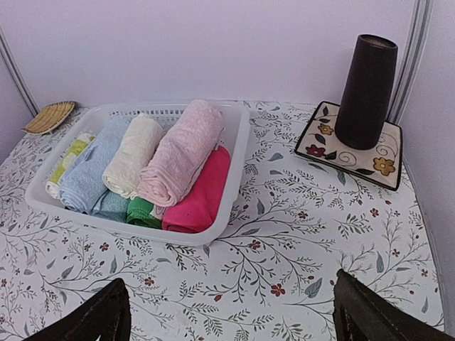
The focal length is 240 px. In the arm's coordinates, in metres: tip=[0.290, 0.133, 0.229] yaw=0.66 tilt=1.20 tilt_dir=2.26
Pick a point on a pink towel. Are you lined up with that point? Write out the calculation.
Pink towel: at (193, 214)
Spot straight below the gripper: (248, 333)
Offset right in the image ≈ -0.059 m
Offset up in the image ≈ 0.139 m
Image right, in the arm's axes = (cos(yaw), sin(yaw)) = (cos(0.66), sin(0.66)) = (0.790, 0.613)
Image up, in the arm's axes = (-sin(yaw), cos(yaw)) = (-0.613, 0.790)
Move = offset right · image right + offset up · image up = -0.059 · (0.790, 0.613) + 0.139 · (-0.613, 0.790) = (-0.132, 0.074) m
Target = tip + move = (0.290, 0.133) + (-0.132, 0.074) = (0.158, 0.207) m
Distance to move = √((-0.132)² + 0.074²) = 0.151 m
Lined up (within 0.02 m)? 0.151 ≥ 0.02, so no
